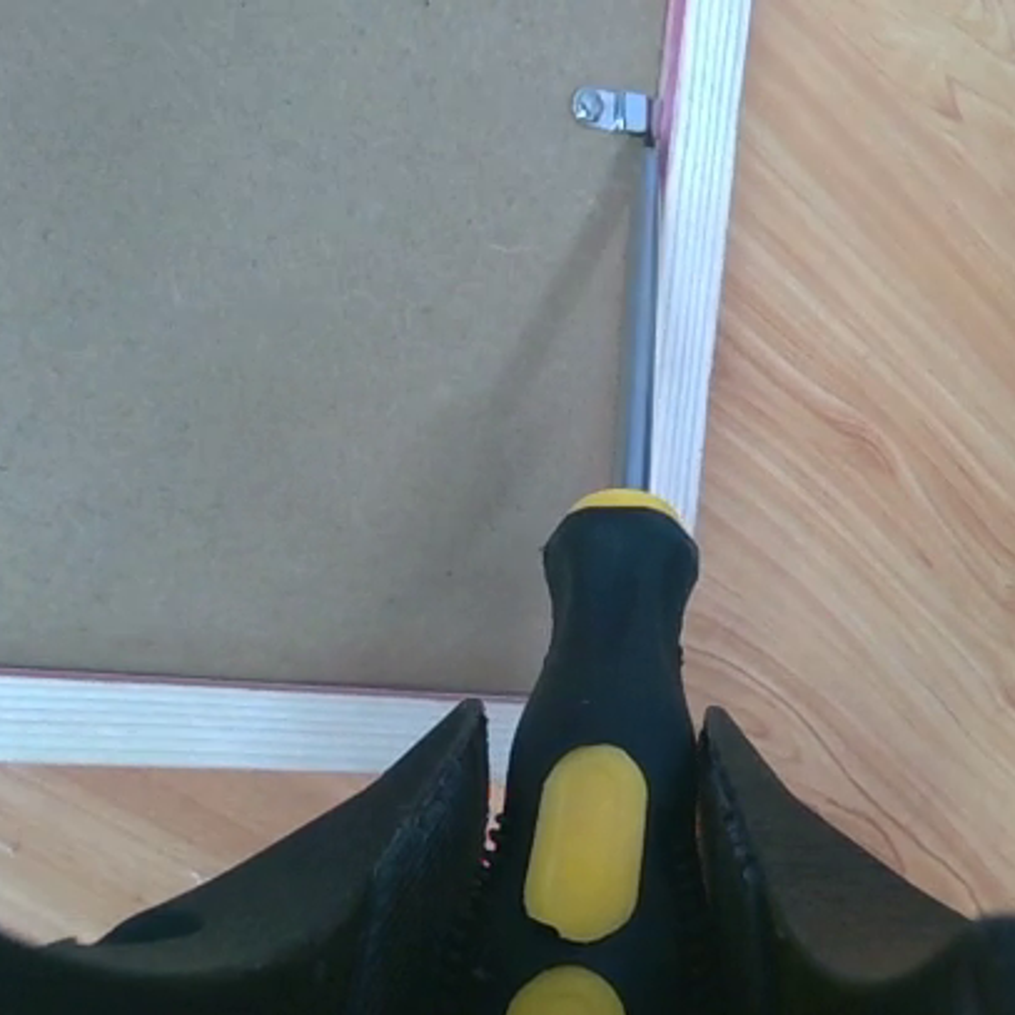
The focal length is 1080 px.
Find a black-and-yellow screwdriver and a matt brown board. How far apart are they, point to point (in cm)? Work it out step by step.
Black-and-yellow screwdriver: at (612, 624), depth ≈ 13.5 cm
Matt brown board: at (88, 325), depth ≈ 17.9 cm
Difference in the image plane ≈ 10.2 cm
Depth difference = 17.9 − 13.5 = 4.4 cm
Straight-line distance = √(difference in the image plane² + depth difference²) = √(10.2² + 4.4²) = 11.1 cm
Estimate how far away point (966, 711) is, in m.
0.271
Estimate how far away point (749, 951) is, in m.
0.086
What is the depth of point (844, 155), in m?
0.246
